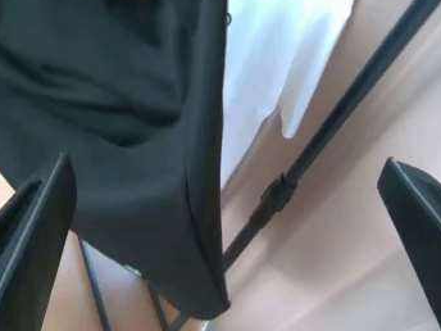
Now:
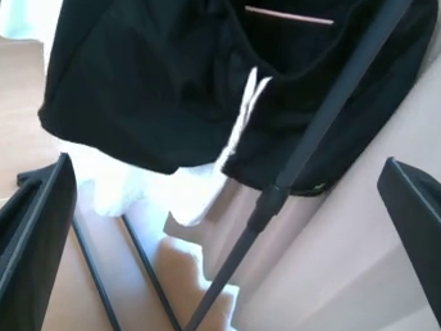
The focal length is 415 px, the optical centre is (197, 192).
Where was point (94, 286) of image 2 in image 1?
[85, 273]
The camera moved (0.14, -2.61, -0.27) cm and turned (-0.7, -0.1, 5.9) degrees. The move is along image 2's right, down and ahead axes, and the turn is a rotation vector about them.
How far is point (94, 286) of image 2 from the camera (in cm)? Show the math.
Same point in image 1: (85, 273)
Lens distortion: small
Without the rotation = (85, 273) rotated by (0.7, 0.1, -5.9) degrees = (95, 279)
Shift in y = 279 - 286 = -7 px, too small to triangulate
Estimated depth ≈ 126.3 cm
